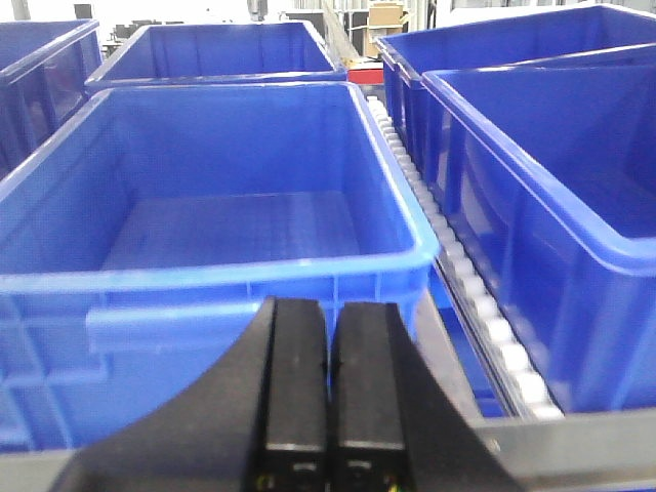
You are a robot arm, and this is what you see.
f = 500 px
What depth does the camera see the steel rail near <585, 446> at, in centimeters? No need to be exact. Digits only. 39
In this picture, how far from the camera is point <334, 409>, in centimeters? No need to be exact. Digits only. 8
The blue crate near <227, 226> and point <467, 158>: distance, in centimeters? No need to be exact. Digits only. 30
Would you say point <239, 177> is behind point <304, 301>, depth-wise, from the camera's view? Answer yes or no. Yes.
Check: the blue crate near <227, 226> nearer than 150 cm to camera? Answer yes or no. Yes.
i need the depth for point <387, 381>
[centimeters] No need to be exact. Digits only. 9
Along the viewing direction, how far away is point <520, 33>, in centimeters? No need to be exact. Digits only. 100
